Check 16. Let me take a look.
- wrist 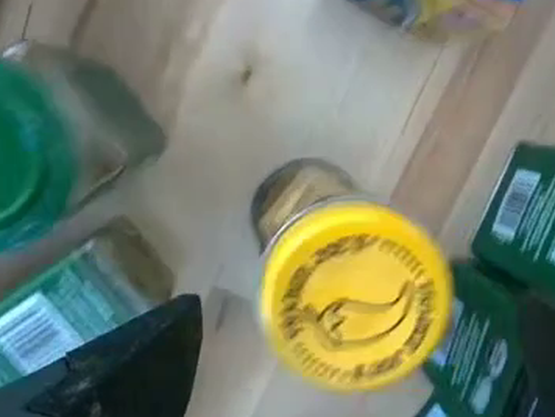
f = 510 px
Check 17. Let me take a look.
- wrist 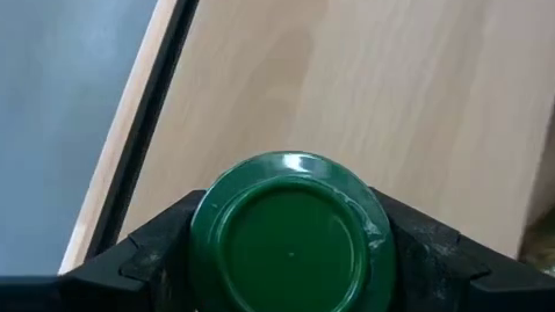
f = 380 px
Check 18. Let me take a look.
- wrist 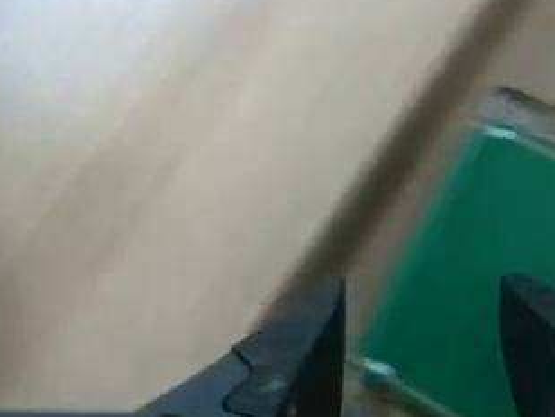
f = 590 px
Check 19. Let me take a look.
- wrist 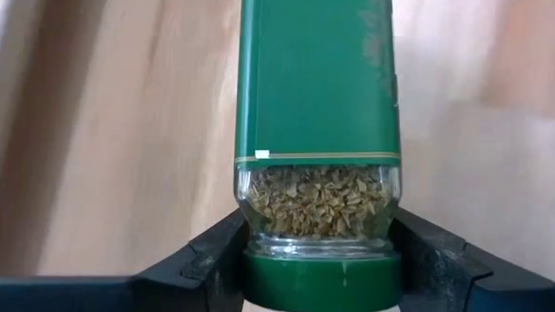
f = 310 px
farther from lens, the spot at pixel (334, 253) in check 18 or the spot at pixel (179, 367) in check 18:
the spot at pixel (334, 253) in check 18
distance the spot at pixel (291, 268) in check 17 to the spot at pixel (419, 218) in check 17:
0.03 meters
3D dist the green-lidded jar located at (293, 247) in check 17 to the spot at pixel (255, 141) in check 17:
0.13 meters
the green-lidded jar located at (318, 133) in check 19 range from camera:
0.08 meters
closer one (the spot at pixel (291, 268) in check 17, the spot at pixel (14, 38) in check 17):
the spot at pixel (291, 268) in check 17
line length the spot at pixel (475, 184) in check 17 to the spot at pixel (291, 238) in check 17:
0.15 meters
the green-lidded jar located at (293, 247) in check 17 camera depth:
0.08 meters
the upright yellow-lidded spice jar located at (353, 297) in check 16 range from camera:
0.13 meters
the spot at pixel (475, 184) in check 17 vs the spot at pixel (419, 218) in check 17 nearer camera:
the spot at pixel (419, 218) in check 17
